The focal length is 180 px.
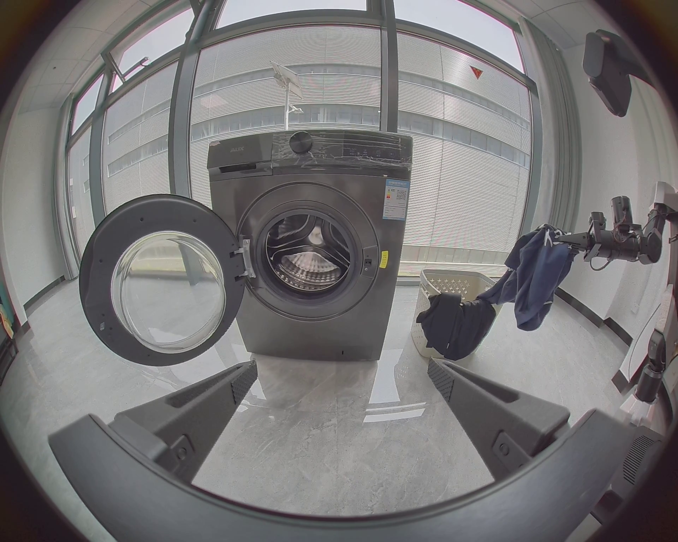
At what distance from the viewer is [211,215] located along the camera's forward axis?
15.96 inches

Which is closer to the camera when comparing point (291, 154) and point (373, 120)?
point (291, 154)

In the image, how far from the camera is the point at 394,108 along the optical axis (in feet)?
2.743

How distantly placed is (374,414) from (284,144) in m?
0.882

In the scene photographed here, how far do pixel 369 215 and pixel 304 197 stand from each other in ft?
0.617

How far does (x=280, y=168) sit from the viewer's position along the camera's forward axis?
1.432ft

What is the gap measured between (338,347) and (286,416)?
0.322 m

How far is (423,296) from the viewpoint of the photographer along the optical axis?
30.05 inches

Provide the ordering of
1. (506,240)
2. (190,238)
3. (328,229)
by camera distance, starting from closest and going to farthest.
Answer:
(190,238)
(328,229)
(506,240)

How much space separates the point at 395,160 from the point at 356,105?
0.954 meters

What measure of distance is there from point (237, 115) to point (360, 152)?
1.202 meters

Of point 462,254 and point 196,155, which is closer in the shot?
point 196,155

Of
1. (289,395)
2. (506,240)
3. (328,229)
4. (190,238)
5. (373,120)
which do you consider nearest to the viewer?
(190,238)

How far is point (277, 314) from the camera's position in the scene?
0.633 metres

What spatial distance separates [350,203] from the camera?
0.481m

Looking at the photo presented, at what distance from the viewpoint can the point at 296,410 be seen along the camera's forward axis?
0.535 meters

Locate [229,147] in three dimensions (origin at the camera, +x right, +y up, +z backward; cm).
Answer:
(-30.8, 34.8, -40.8)

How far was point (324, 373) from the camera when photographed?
2.266 feet

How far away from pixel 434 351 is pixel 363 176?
2.494 feet

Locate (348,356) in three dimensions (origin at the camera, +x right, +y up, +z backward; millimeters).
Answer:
(38, -356, -718)

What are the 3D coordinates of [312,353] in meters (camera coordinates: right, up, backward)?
(-0.109, -0.345, -0.715)

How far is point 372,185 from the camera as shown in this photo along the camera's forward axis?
0.456 meters

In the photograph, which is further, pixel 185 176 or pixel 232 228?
pixel 185 176
